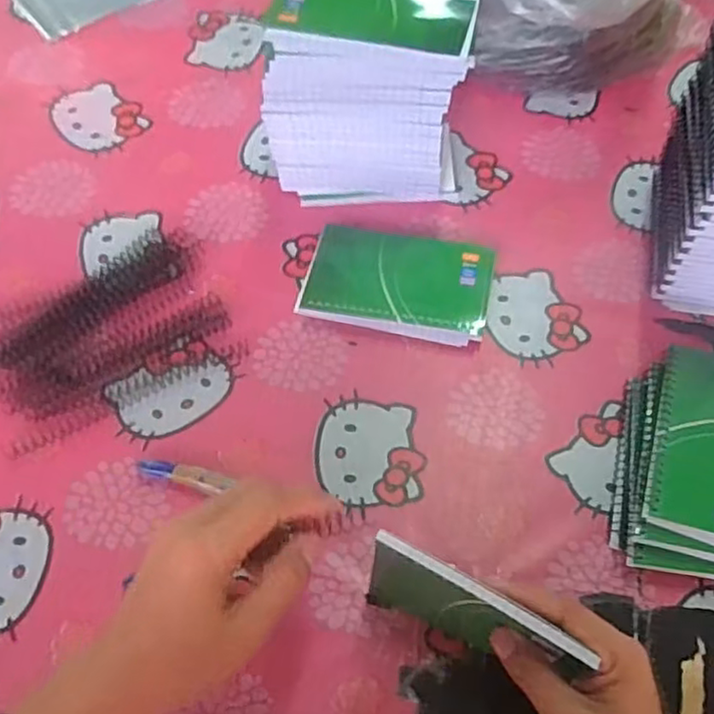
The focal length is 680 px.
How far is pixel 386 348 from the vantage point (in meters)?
0.514

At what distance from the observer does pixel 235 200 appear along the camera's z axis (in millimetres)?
602

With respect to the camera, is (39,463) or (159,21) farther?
(159,21)

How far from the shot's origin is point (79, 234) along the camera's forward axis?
1.923ft

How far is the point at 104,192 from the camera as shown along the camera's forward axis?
613 millimetres

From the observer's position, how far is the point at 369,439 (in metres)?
0.477

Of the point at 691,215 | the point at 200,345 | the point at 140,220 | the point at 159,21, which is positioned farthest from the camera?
the point at 159,21

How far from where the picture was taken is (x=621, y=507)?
1.423 ft

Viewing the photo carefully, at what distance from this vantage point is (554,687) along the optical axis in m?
0.328

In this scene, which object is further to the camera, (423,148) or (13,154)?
(13,154)

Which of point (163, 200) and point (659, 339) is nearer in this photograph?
point (659, 339)

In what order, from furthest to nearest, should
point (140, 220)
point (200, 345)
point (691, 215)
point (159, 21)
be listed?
point (159, 21), point (140, 220), point (200, 345), point (691, 215)

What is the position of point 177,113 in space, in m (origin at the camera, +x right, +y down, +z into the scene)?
(-0.157, -0.212, 0.660)

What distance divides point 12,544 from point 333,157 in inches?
14.27

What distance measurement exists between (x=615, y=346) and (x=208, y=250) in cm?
32.4

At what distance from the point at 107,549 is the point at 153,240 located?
25.0 centimetres

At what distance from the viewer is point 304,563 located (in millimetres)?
330

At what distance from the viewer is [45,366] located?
0.515 m

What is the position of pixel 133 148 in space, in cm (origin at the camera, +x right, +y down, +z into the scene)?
(-19.0, -17.5, 63.9)

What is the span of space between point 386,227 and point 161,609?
1.197ft

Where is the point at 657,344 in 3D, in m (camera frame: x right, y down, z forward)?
(0.229, -0.007, 0.506)

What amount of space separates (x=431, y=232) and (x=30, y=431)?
33.6 centimetres

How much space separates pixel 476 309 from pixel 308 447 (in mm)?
163
